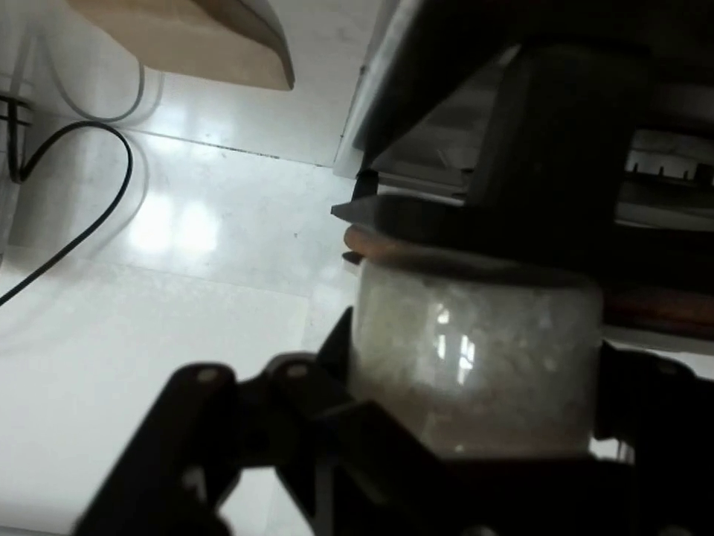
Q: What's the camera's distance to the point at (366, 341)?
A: approximately 13.3 centimetres
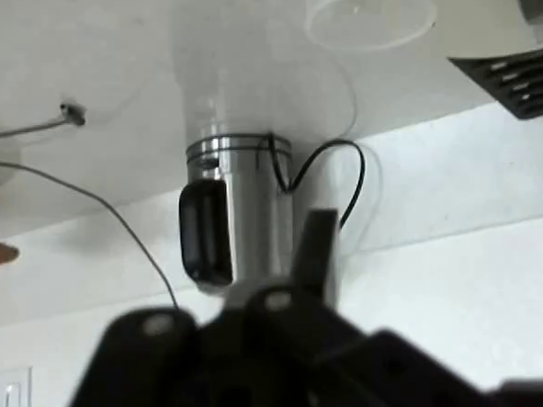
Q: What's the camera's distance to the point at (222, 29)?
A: approximately 58.3 centimetres
